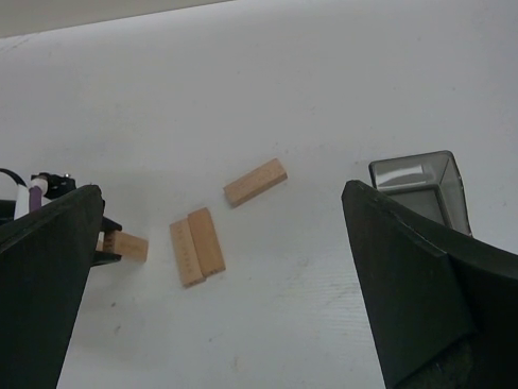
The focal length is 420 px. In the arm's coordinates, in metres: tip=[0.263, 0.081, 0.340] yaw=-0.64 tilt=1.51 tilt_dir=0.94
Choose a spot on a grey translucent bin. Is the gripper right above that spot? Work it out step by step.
Grey translucent bin: at (424, 182)
Spot straight below the gripper: (320, 347)
Error right in the picture ≈ 0.131 m
Error up in the picture ≈ 0.147 m
Picture right, in the arm's axes = (cos(yaw), sin(yaw)) = (cos(-0.64), sin(-0.64)) = (0.802, -0.597)
Picture up, in the arm's axes = (-sin(yaw), cos(yaw)) = (0.597, 0.802)
Move = error right * picture right + error up * picture up = 0.131 * (0.802, -0.597) + 0.147 * (0.597, 0.802) = (0.193, 0.040) m
Goal = tip + move = (0.263, 0.081) + (0.193, 0.040) = (0.456, 0.121) m
Length of the move = sqrt(0.193^2 + 0.040^2) = 0.197 m
Lined up (within 0.02 m)? 0.197 >= 0.02, so no
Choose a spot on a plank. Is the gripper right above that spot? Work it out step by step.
Plank: at (271, 173)
Spot straight below the gripper: (320, 347)
Error right in the picture ≈ -0.032 m
Error up in the picture ≈ 0.187 m
Picture right, in the arm's axes = (cos(yaw), sin(yaw)) = (cos(-0.64), sin(-0.64)) = (0.802, -0.597)
Picture up, in the arm's axes = (-sin(yaw), cos(yaw)) = (0.597, 0.802)
Move = error right * picture right + error up * picture up = -0.032 * (0.802, -0.597) + 0.187 * (0.597, 0.802) = (0.086, 0.169) m
Goal = tip + move = (0.263, 0.081) + (0.086, 0.169) = (0.349, 0.250) m
Length of the move = sqrt(0.086^2 + 0.169^2) = 0.190 m
Lined up (within 0.02 m)? 0.190 >= 0.02, so no
